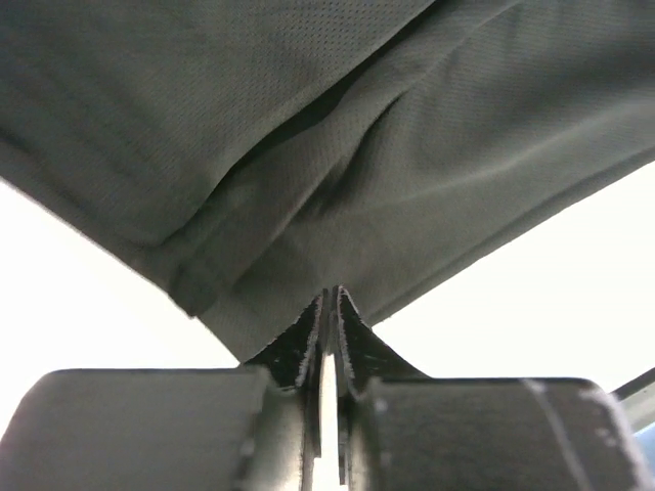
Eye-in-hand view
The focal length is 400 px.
### For this image, determine the depth of the surface at (9, 103).
99mm.

### Which is farther away in this picture, the surface at (613, 50) or the surface at (195, 80)?
The surface at (613, 50).

### Can you see the black t-shirt? True or false?
True.

